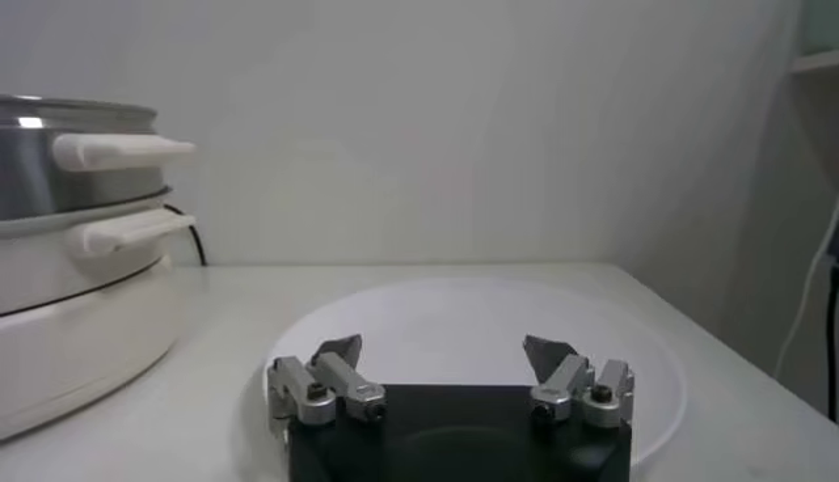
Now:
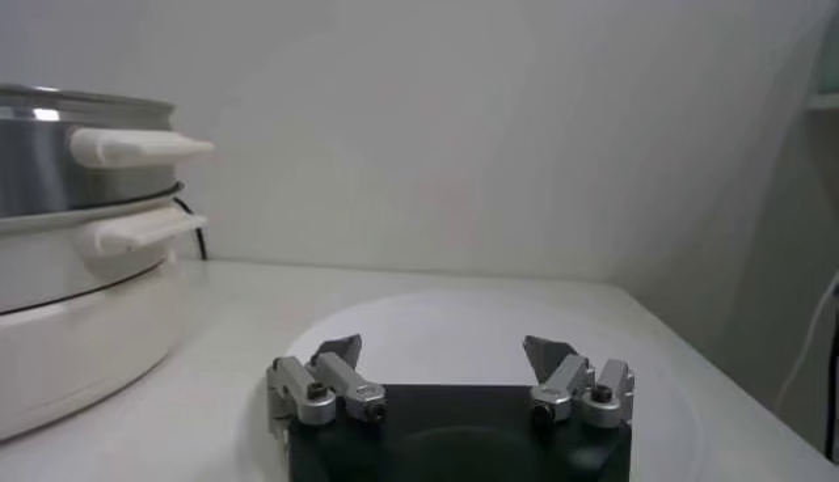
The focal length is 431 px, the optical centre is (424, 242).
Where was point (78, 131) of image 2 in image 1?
[60, 136]
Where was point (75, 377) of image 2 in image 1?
[74, 376]
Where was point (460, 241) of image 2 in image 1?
[453, 230]
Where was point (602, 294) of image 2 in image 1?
[597, 273]
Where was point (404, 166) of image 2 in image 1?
[392, 160]
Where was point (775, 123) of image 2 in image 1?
[759, 91]
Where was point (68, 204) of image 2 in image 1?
[55, 208]
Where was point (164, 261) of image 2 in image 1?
[157, 262]
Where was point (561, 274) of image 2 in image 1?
[556, 256]
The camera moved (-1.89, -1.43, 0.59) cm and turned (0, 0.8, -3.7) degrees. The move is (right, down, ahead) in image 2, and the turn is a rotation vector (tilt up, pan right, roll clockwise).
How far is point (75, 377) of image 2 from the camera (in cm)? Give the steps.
Same point in image 1: (74, 376)
Lens distortion: small
With the camera's turn undone = (74, 376) rotated by (0, -0.8, 3.7) degrees = (56, 354)
Disparity in y = 354 − 377 = -23 px
Pixels from centre = 354 − 242 = 112 px
Depth = (focal length × move down − pixels from centre × move ahead) / disparity = (431 × (-1.43) − 112 × 0.59) / (-23) = (-616.33 − 66.08) / (-23) = -682.41 / (-23) = 29.7 cm
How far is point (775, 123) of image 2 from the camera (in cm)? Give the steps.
Same point in image 1: (759, 91)
Lens distortion: small
With the camera's turn undone = (759, 91) rotated by (0, -0.8, 3.7) degrees = (758, 114)
Disparity in x = 758 − 775 = -17 px
Pixels from centre = 758 − 424 = 334 px
Depth = (focal length × move right − pixels from centre × move ahead) / disparity = (431 × (-1.89) − 334 × 0.59) / (-17) = (-814.59 − 197.06) / (-17) = -1011.65 / (-17) = 59.5 cm
